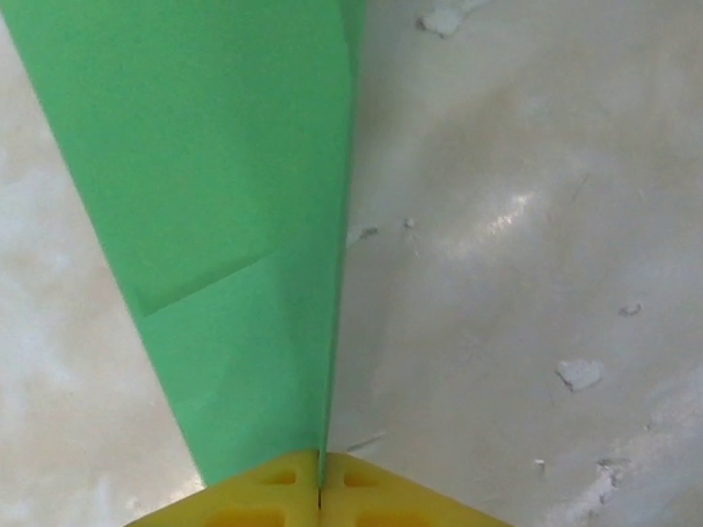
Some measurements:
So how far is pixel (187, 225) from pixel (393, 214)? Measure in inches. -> 1.7 inches
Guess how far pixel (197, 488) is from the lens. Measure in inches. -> 4.4 inches
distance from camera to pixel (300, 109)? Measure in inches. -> 4.5 inches
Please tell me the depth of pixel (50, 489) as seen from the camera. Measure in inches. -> 4.5 inches
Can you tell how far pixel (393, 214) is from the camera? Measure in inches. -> 4.5 inches
